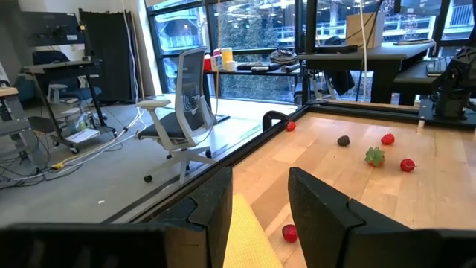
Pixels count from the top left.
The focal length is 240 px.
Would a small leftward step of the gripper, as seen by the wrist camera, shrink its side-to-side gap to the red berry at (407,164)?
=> No.
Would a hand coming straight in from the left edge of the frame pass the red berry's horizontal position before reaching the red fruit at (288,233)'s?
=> No.
